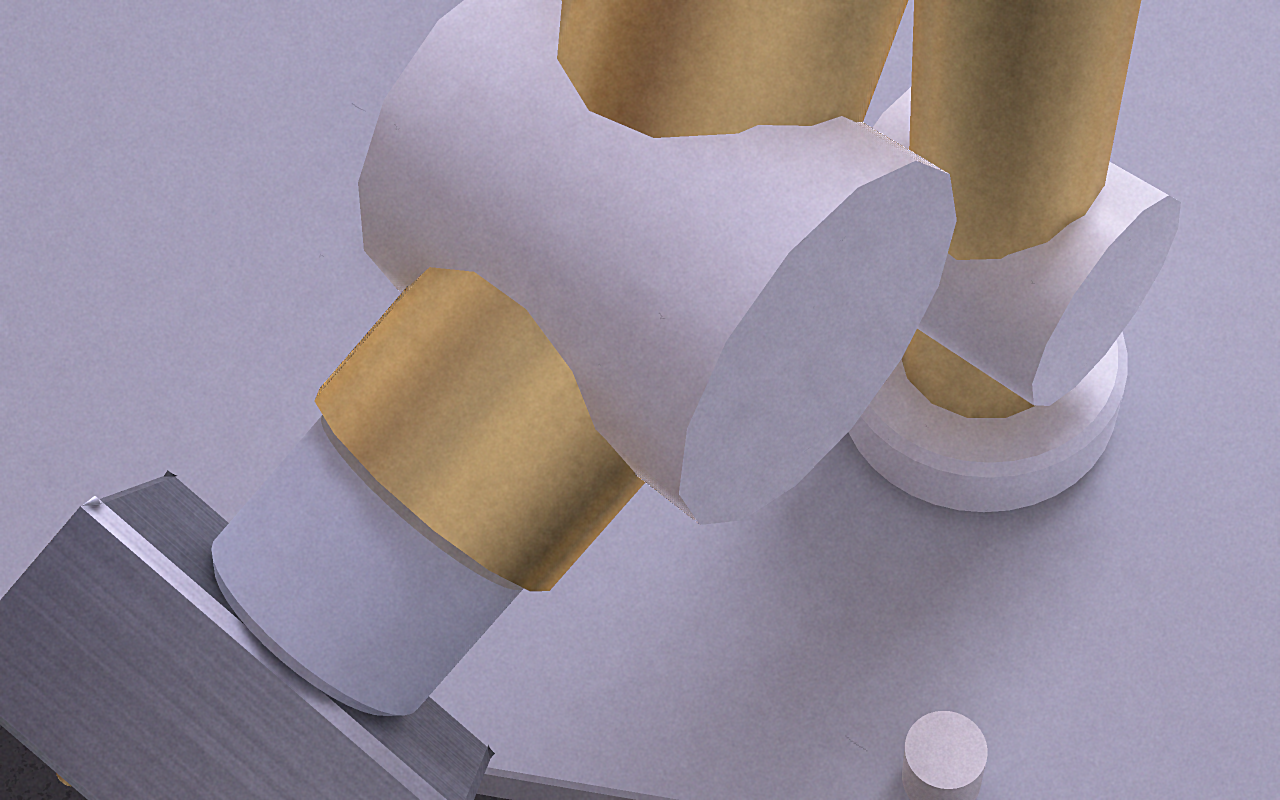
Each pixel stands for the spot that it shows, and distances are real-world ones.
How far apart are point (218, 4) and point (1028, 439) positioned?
0.467 meters

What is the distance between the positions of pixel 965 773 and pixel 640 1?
33.8 cm

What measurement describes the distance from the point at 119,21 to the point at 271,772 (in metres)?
0.597

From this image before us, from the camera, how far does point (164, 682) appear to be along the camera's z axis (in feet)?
1.051

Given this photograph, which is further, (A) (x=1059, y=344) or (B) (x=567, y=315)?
(A) (x=1059, y=344)

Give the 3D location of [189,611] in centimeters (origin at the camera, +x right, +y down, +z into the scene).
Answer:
(-8.8, 4.1, 31.9)

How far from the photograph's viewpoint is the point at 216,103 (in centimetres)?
78.6

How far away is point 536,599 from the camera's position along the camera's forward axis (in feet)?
2.064

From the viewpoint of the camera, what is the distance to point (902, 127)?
548 millimetres

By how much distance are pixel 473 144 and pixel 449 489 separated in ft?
0.215

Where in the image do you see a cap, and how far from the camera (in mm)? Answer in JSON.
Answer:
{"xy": [944, 758], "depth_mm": 550}

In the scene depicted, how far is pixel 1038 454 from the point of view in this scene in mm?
601

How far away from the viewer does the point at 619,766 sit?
59.0 cm

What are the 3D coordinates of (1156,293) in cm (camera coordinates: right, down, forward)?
(21.2, -4.4, 67.5)

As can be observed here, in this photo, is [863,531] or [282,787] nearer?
[282,787]

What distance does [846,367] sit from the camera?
0.332 m

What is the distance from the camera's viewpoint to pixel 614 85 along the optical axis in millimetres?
299

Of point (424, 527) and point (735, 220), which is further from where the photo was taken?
point (424, 527)
